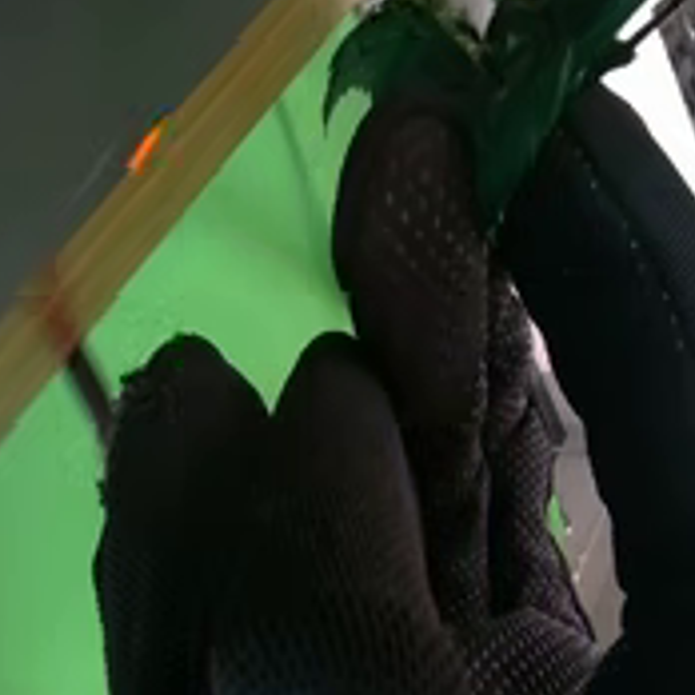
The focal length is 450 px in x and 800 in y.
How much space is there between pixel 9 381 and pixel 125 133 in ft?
0.486

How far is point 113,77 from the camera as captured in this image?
0.235 m

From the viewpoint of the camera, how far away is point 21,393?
362mm

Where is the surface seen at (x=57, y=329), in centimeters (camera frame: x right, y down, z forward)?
(-21.4, -0.7, 34.8)

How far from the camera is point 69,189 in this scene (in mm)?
256

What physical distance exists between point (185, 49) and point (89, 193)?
0.240ft

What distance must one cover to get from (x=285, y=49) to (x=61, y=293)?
0.698 feet

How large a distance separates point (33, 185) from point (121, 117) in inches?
1.90

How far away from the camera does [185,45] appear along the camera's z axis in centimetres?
27.3

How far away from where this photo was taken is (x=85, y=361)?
410mm

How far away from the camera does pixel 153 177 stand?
0.332m

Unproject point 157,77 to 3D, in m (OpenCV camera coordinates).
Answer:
(-0.108, -0.087, 0.266)

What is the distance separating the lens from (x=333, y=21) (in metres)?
0.488

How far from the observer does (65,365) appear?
1.323 feet

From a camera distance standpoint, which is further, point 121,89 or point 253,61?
point 253,61

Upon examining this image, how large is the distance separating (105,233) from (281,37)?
0.166 m

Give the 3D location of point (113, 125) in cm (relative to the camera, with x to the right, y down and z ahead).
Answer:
(-12.8, -6.9, 25.8)

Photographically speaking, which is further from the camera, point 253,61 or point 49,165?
point 253,61

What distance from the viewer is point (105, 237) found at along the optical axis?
324 millimetres

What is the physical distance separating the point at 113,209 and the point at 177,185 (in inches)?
2.88
